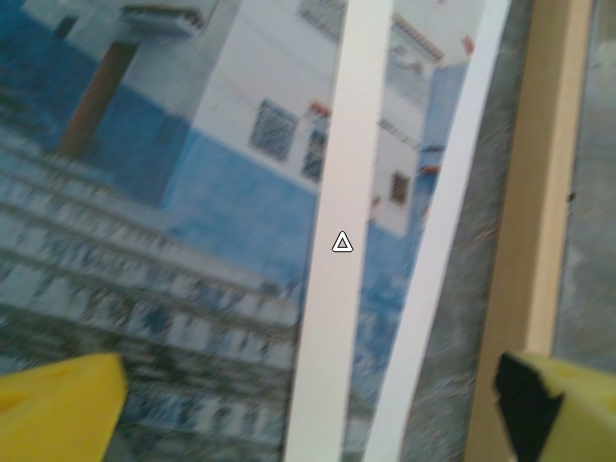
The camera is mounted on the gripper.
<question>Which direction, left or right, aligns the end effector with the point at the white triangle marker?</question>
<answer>Right, no doubt.</answer>
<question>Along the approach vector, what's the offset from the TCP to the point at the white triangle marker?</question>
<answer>Approx. 2.9 inches.</answer>
